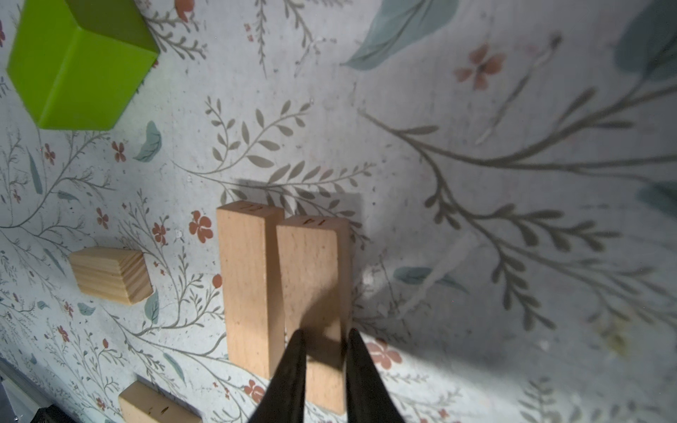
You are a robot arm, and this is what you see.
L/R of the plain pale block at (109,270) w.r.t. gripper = left
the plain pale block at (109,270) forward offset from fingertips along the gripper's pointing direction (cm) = 5.3
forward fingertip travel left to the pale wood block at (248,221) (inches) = 0.8
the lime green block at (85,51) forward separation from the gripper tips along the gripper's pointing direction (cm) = 4.5
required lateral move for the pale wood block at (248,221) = left
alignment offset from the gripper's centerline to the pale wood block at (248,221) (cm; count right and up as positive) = [-3.0, 4.1]
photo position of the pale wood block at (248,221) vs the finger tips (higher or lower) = higher
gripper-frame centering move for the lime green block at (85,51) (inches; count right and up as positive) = [-3.6, 3.8]
